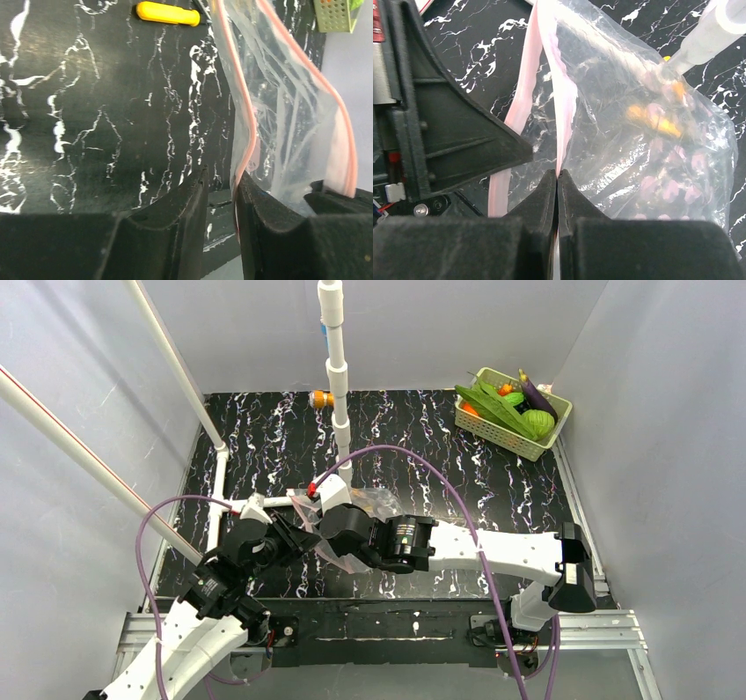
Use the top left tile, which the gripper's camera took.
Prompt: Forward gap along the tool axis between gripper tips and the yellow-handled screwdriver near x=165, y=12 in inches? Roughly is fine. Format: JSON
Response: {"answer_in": 8}

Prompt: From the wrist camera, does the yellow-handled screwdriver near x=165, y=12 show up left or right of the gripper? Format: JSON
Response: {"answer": "left"}

